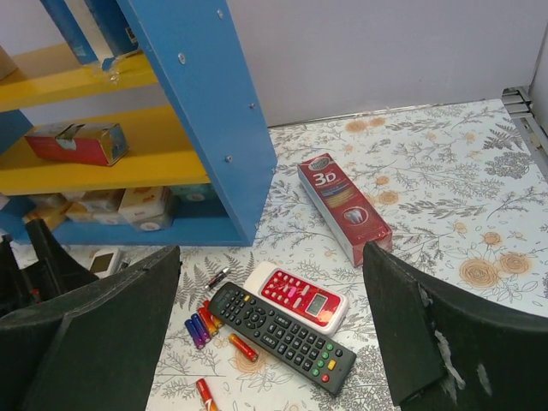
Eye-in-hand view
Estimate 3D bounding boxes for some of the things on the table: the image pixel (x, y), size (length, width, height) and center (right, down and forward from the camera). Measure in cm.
- black remote control: [323, 360]; [17.9, 4.5, 2.6]; [0.3, 14.7, 38.5] cm

